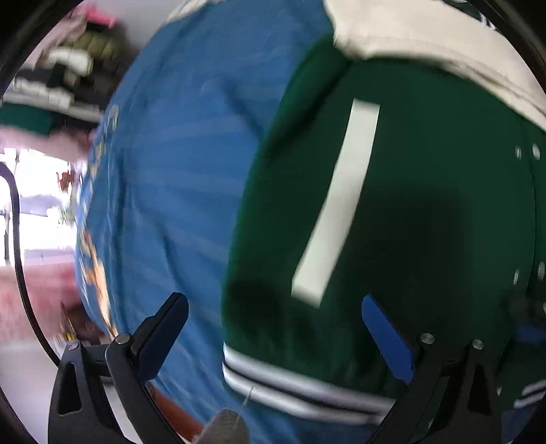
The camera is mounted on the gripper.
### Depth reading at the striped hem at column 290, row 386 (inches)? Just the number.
4.9

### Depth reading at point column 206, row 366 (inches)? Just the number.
7.1

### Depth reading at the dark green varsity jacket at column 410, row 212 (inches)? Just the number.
4.8

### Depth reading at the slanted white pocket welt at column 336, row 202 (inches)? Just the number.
5.7

